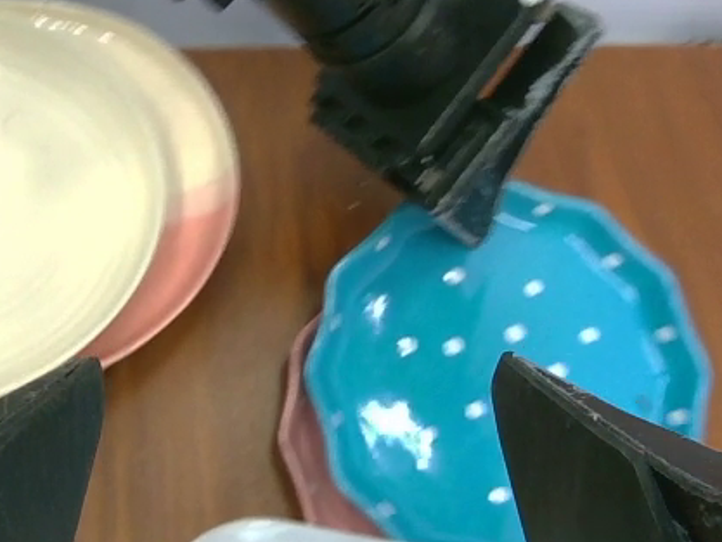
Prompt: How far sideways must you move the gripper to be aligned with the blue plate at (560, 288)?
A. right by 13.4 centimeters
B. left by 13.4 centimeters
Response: A. right by 13.4 centimeters

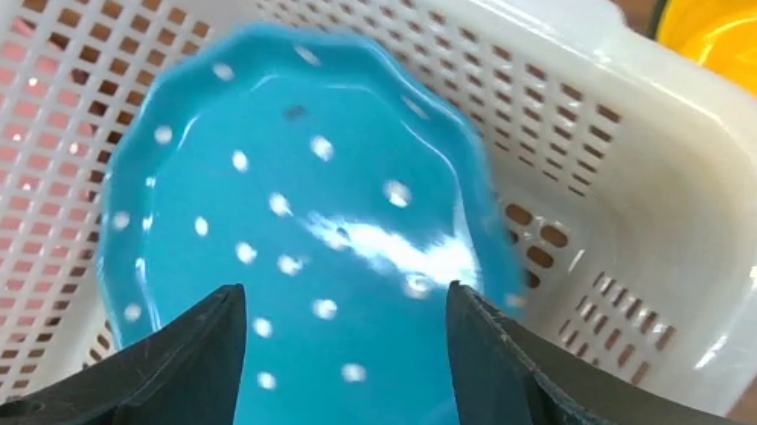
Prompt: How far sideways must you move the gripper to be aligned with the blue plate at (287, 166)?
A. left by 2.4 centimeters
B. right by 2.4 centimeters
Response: A. left by 2.4 centimeters

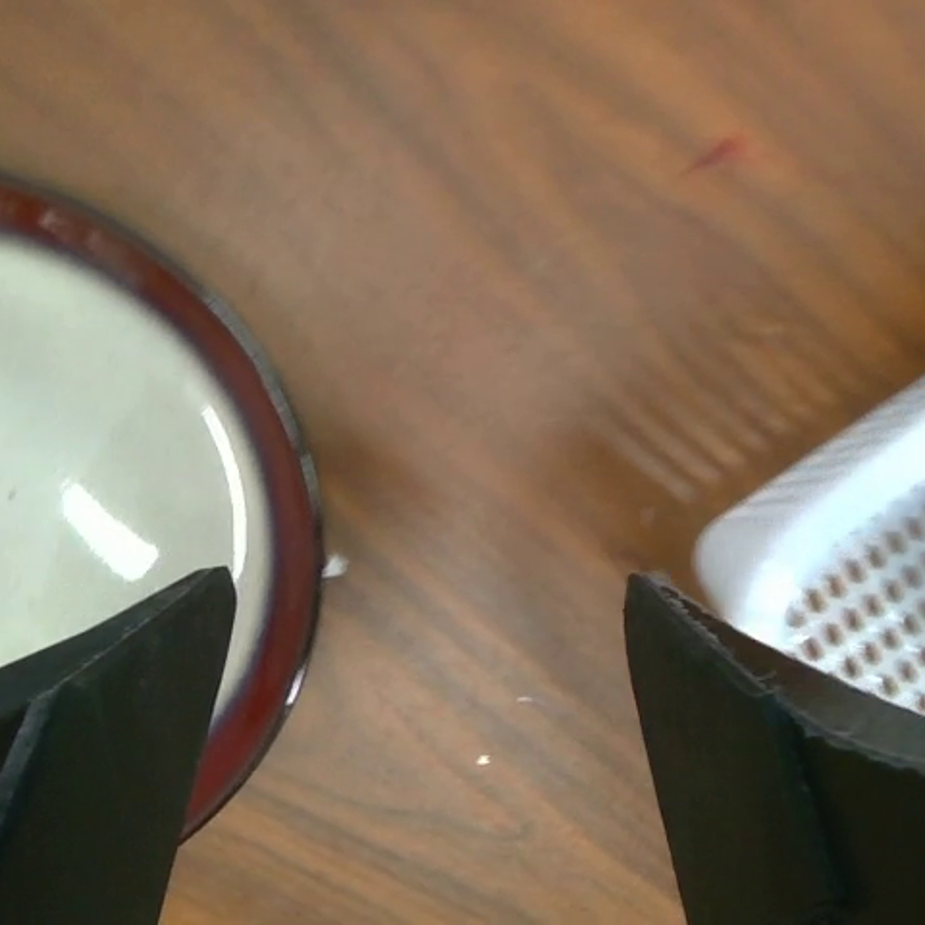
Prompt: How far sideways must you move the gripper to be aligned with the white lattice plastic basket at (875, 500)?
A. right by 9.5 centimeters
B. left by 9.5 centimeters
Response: A. right by 9.5 centimeters

